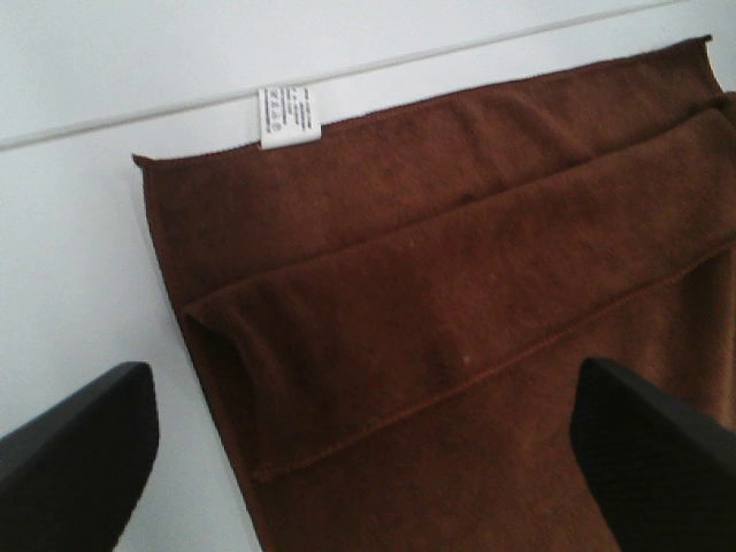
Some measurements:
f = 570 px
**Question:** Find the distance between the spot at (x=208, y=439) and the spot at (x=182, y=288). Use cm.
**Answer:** 5.6 cm

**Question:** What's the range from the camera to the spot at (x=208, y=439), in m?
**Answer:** 0.203 m

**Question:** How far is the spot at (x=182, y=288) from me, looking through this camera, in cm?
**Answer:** 21.6 cm

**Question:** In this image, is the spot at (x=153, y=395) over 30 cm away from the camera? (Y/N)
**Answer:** N

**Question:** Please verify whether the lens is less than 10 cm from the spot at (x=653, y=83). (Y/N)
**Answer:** N

